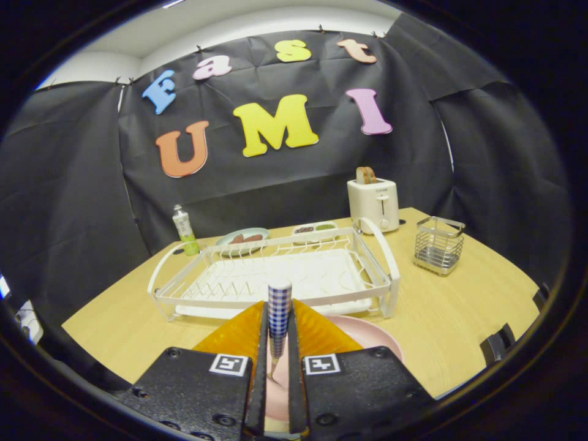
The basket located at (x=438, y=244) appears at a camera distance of 40.3 cm.
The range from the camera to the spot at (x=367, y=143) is 82.7 cm.
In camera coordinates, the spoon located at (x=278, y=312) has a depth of 10.4 cm.
